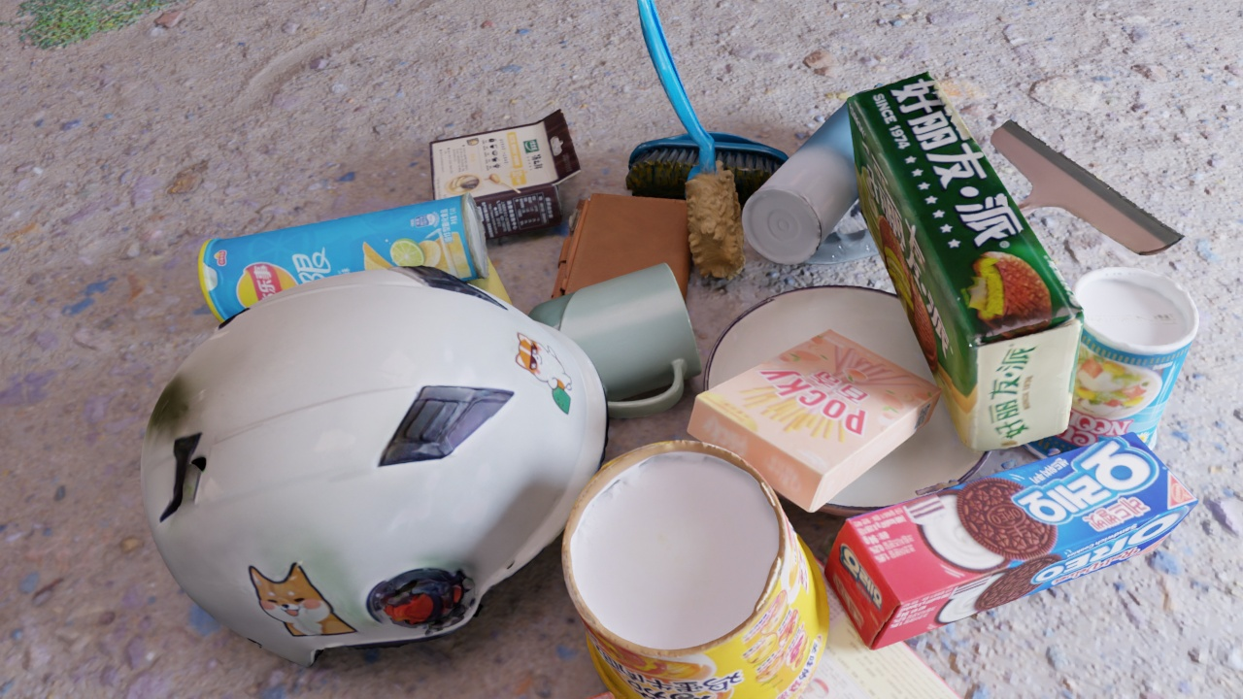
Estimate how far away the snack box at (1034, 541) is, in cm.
50.8
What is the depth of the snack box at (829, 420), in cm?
52.2
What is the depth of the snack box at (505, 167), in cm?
77.8
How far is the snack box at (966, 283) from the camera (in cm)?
57.5
